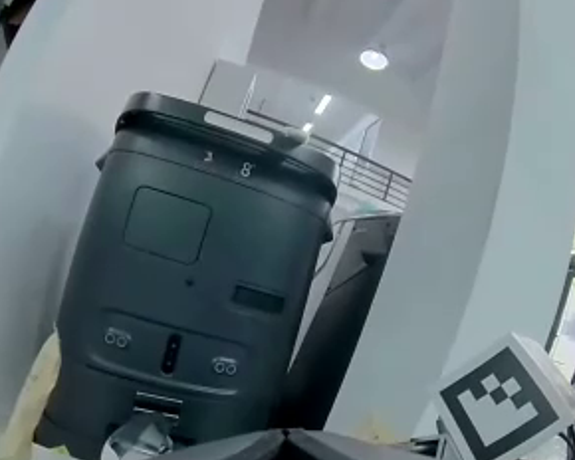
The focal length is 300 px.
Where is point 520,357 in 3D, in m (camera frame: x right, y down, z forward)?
(0.138, 0.069, 0.139)

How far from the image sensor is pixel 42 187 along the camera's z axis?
22.83 inches

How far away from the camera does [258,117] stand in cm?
609.6

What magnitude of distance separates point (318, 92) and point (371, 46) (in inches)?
51.05

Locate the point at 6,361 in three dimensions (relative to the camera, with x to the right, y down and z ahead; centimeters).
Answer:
(-68.4, 28.9, 51.3)

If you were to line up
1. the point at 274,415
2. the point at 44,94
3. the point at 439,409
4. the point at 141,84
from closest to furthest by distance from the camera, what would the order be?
the point at 439,409 → the point at 44,94 → the point at 274,415 → the point at 141,84

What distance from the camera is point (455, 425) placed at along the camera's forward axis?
142mm

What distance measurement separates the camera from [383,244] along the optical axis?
850mm

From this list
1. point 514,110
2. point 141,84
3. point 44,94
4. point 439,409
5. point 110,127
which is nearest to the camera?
point 439,409

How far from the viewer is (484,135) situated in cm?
41.1

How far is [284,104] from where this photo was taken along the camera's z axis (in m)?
5.888

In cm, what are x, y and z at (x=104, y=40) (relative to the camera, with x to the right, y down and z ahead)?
(-43.7, -48.2, 62.8)

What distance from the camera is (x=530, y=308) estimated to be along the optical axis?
14.09 inches

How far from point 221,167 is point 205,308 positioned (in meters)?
0.284

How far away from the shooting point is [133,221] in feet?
1.807

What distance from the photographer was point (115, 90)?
0.785 m

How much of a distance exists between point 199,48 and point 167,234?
4.271 feet

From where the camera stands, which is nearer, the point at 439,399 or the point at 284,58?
the point at 439,399

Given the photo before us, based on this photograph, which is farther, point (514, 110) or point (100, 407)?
point (100, 407)

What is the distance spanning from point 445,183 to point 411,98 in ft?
20.196

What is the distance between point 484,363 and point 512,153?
0.333 m

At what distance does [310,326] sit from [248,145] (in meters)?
0.712

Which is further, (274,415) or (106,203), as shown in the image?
(274,415)
